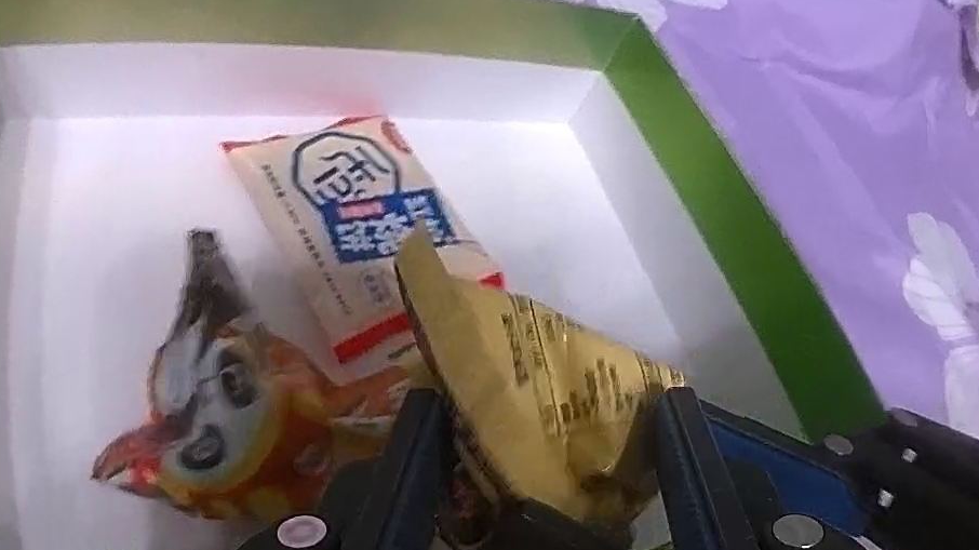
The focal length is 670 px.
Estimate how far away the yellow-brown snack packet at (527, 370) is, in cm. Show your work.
True span ≈ 3.5 cm
Edges: (470, 477), (559, 312)
Span in pixels = √((559 - 470)² + (477 - 312)²) = 187 px
Depth = focal length · true span / span in pixels = 670 · 3.5 / 187 = 12.5 cm
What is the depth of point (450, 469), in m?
0.111
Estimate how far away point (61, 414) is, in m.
0.144
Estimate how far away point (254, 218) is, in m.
0.215
